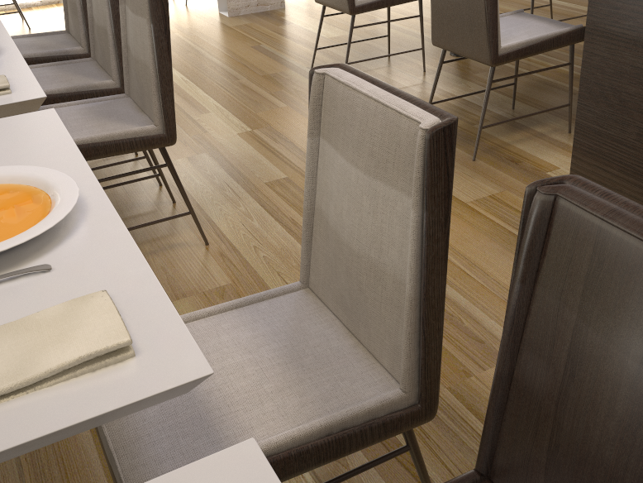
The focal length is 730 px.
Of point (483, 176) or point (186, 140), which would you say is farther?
point (186, 140)

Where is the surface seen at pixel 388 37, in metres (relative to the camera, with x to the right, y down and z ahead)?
(0.40, -1.23, 4.35)

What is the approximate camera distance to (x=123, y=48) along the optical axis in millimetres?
2481

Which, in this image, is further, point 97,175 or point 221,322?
point 97,175

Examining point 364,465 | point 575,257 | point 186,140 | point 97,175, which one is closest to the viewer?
point 575,257

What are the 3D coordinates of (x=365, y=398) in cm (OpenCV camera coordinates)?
(7, 25, 119)

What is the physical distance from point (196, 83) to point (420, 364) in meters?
3.31

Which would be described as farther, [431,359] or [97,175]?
[97,175]

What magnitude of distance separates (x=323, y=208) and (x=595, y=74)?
1133 millimetres

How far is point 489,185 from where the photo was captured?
9.31 feet

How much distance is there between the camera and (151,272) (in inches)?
38.8

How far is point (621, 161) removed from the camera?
2068mm

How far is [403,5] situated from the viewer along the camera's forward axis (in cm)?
563

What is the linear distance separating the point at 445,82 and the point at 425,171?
10.1 feet

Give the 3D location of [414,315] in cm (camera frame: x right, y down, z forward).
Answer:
(14, 11, 113)

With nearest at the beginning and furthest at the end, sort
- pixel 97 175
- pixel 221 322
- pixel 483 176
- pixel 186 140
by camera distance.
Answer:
pixel 221 322 → pixel 483 176 → pixel 97 175 → pixel 186 140

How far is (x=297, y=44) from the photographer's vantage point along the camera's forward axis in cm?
478

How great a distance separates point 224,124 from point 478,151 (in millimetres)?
1245

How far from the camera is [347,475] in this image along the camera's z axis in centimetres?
124

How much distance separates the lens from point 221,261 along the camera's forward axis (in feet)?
8.06

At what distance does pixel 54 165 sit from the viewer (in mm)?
1310

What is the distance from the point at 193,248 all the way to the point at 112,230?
1.46 meters

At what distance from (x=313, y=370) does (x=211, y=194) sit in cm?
175
